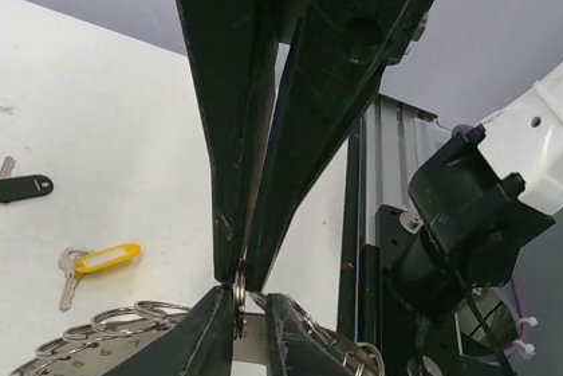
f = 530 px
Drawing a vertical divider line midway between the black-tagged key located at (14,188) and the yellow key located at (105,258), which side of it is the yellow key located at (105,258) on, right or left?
right
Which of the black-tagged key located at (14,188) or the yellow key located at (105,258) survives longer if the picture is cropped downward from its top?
the yellow key
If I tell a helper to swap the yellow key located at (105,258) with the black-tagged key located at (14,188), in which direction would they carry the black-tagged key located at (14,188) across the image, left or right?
right
